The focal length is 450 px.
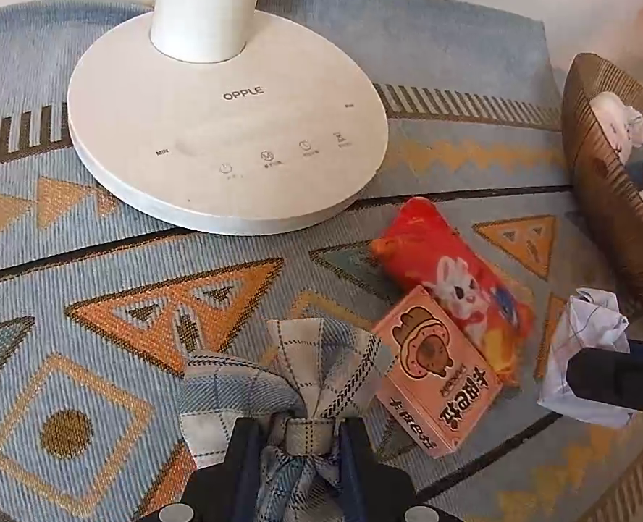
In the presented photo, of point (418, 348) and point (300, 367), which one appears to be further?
point (418, 348)

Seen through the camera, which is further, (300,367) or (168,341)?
(168,341)

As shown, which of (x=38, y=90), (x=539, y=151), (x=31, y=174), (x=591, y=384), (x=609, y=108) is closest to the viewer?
(x=591, y=384)

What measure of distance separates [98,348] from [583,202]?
0.945 feet

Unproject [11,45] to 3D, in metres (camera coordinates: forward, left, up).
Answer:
(0.190, 0.173, 0.132)

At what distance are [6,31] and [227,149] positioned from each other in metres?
0.173

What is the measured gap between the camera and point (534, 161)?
29.8 centimetres

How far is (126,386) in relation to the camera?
0.451ft

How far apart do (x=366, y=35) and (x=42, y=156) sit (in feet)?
0.765

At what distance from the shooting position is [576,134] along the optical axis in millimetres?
244

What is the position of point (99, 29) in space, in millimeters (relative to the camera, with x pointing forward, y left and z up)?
(214, 126, 141)

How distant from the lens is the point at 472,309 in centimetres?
17.3

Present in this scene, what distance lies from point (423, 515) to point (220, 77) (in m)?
0.199

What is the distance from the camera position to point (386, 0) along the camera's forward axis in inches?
11.68

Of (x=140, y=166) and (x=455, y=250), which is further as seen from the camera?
(x=455, y=250)

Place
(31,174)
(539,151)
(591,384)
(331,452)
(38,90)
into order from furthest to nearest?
(539,151) → (38,90) → (31,174) → (591,384) → (331,452)

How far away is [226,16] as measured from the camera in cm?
18.5

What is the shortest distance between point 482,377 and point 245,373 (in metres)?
0.099

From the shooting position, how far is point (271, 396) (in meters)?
0.117

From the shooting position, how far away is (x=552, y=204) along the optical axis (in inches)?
11.05

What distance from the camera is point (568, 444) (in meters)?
0.192

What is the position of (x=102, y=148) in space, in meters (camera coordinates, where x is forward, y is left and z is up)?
(0.159, 0.086, 0.048)

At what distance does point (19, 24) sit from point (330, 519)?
0.973ft
